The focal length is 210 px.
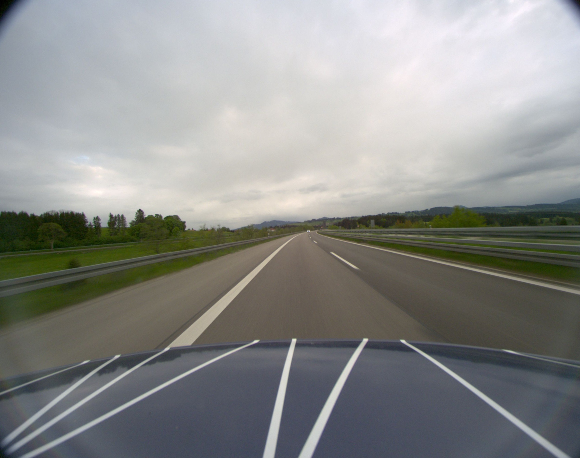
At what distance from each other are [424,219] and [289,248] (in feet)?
165

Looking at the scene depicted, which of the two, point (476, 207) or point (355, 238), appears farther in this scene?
point (476, 207)

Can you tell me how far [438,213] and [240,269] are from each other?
53624 mm

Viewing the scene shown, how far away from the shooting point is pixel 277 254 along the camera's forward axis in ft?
47.9

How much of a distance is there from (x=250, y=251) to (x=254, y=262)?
5.95m

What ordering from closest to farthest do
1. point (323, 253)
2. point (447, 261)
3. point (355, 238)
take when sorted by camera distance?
point (447, 261), point (323, 253), point (355, 238)

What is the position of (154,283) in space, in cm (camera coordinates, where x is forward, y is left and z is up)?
(755, 480, -192)

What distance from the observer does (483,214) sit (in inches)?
1608

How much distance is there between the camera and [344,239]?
100 feet

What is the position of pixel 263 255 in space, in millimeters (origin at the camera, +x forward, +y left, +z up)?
(14652, 1812, -1832)

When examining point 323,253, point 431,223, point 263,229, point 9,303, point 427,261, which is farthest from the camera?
point 263,229

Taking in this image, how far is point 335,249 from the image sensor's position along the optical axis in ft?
53.2

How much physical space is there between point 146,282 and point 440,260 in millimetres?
12020

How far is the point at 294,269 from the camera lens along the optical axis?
8867 millimetres

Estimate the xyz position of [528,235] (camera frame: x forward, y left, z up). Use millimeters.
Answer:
(8409, -9725, -256)

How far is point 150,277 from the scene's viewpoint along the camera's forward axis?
8142 millimetres

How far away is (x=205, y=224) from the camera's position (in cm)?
2861

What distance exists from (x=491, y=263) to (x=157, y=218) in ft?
105

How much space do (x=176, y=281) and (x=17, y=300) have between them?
3662mm

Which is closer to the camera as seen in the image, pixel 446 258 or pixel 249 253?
pixel 446 258

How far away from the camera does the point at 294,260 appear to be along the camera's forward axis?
1181 cm

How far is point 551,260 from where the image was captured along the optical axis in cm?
563

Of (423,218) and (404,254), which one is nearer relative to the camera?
(404,254)
